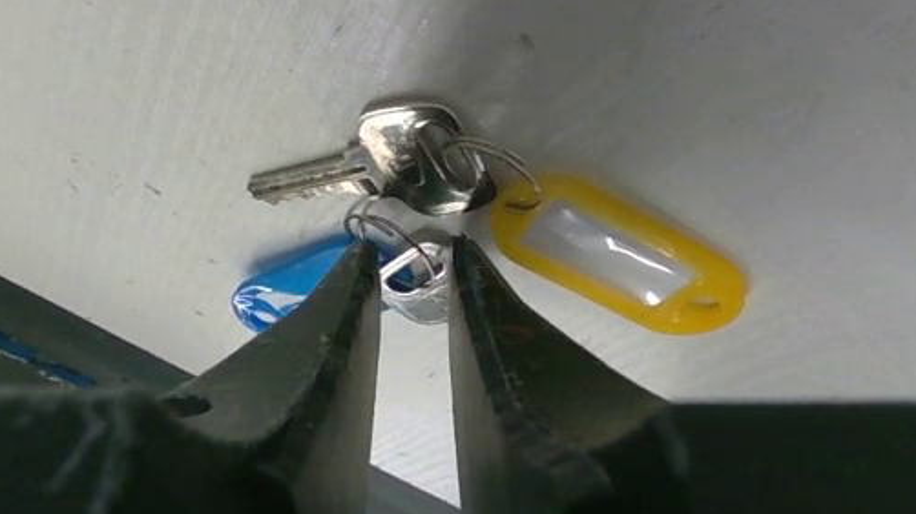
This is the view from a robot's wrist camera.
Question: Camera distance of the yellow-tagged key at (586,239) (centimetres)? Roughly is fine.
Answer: 14 centimetres

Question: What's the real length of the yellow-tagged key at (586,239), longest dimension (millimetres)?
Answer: 48 millimetres

